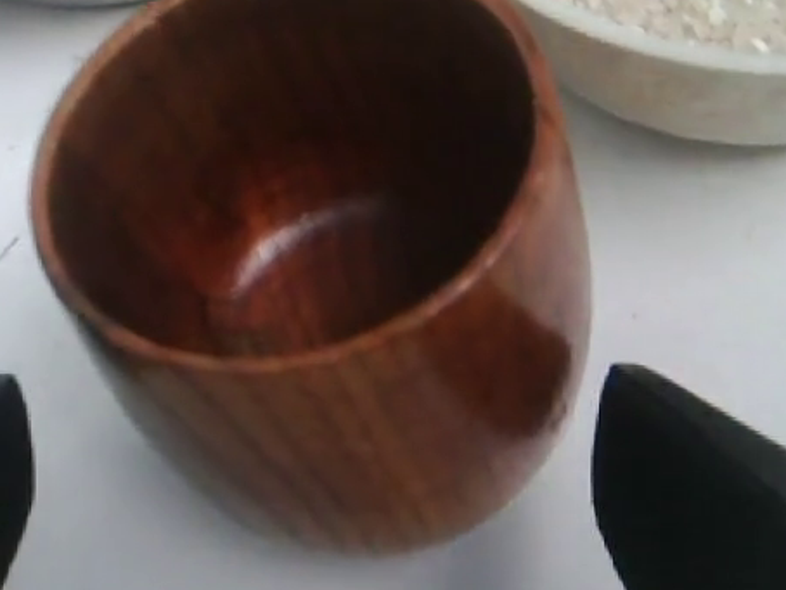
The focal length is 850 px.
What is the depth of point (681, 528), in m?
0.097
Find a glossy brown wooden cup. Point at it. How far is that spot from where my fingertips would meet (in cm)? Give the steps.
Where the fingertips would meet: at (309, 482), depth ~ 12.0 cm
Glossy brown wooden cup: at (309, 225), depth ~ 15.5 cm
Forward = object depth - fingertip depth = 15.5 - 12.0 = 3.5 cm
Right of the fingertips ~ 0.0 cm
Down from the fingertips ~ -3.7 cm
Total distance = sqrt(forward**2 + right**2 + down**2) = sqrt(3.5**2 + 0.0**2 + (-3.7)**2) = 5.1 cm
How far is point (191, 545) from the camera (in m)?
0.164
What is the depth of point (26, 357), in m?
0.193
